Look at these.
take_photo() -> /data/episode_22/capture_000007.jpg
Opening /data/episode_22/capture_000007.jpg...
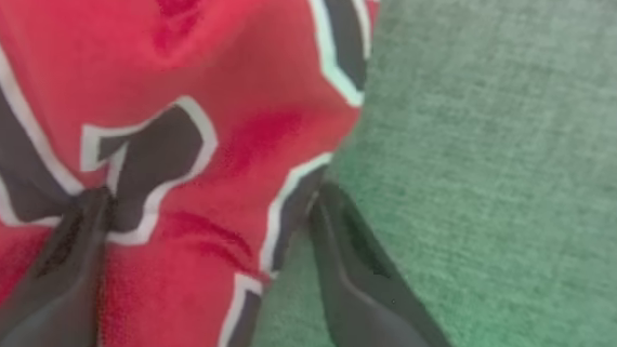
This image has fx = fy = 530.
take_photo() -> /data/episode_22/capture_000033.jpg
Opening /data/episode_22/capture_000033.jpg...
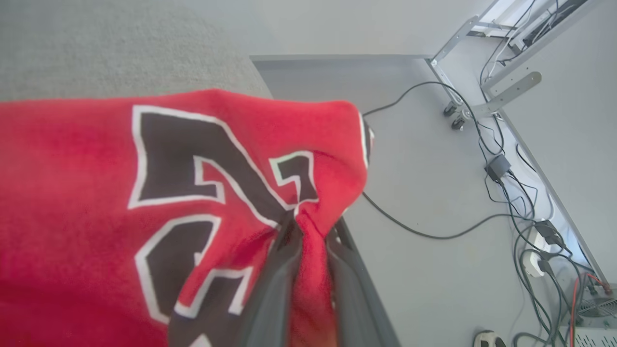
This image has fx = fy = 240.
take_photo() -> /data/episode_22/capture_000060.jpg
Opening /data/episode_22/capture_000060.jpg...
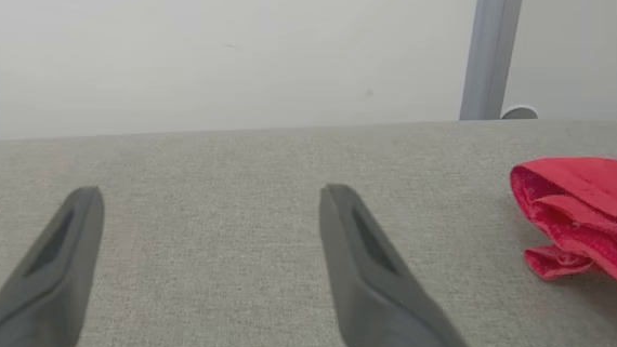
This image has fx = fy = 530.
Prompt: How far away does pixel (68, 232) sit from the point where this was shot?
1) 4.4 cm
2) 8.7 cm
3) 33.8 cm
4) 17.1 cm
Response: 2)

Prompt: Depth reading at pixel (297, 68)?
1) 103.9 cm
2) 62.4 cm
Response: 2)

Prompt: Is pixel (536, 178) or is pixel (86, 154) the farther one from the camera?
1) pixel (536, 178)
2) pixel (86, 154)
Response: 2)

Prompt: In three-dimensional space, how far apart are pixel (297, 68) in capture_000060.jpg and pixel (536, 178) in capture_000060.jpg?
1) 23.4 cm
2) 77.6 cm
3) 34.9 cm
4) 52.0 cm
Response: 3)

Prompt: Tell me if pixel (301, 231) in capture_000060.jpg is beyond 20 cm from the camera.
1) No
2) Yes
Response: 2)

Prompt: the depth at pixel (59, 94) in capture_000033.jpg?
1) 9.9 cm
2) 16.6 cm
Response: 2)

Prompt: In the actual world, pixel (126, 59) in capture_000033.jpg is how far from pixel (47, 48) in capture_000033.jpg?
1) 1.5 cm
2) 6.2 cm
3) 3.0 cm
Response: 2)

